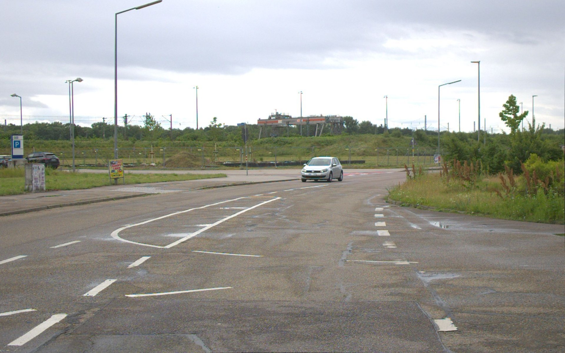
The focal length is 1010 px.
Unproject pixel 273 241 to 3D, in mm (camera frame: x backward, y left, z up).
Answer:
(-19284, 137, -1302)

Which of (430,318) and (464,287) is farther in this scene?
(464,287)

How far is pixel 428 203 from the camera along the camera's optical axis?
103 ft

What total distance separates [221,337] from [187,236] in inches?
444

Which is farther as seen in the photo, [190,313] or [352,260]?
[352,260]

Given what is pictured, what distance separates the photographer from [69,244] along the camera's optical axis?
59.2ft

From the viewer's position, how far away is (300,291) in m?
11.9

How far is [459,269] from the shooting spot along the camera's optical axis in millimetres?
14374

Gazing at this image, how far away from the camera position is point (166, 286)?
40.4 feet

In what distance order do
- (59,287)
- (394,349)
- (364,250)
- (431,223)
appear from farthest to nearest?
1. (431,223)
2. (364,250)
3. (59,287)
4. (394,349)

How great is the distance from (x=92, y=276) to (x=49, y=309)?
2723 mm

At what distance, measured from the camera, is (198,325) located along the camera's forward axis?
9.52 meters

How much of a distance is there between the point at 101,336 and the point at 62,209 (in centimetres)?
1942

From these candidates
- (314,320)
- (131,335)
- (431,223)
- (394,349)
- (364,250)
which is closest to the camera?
(394,349)

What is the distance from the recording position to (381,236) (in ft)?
67.1

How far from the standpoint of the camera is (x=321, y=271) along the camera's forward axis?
557 inches

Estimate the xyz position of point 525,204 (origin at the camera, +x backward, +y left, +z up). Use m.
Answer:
(-27.36, -6.63, -0.85)

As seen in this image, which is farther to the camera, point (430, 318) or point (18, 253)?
point (18, 253)

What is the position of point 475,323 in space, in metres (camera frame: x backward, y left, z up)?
(-9.82, -1.89, -1.46)

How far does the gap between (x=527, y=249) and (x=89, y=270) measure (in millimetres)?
7810

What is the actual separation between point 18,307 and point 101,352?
263 centimetres

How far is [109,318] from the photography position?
9.96 meters

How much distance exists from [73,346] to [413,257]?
28.4 ft
